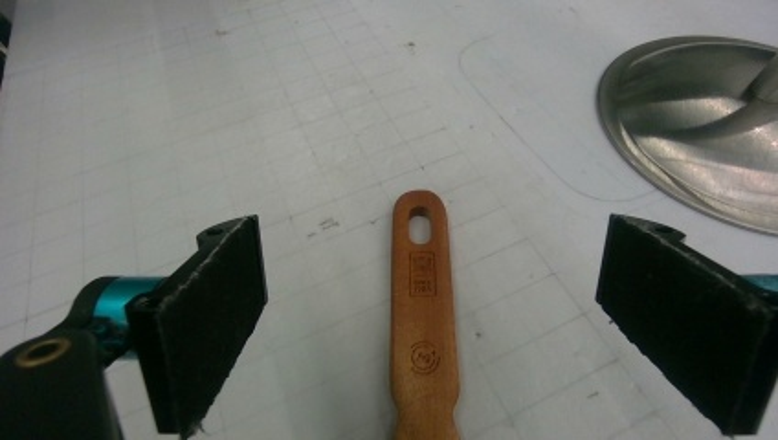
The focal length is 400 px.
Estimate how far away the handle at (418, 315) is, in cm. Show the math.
Physical size ≈ 2.4 cm
Endpoints: (391, 315), (454, 315)
Apparent size = 454 - 391 = 63 px
Distance = focal length · physical size / apparent size = 400 · 2.4 / 63 = 15.2 cm
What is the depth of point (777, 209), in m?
0.176
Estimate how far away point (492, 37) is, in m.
0.265
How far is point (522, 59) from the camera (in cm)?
25.1
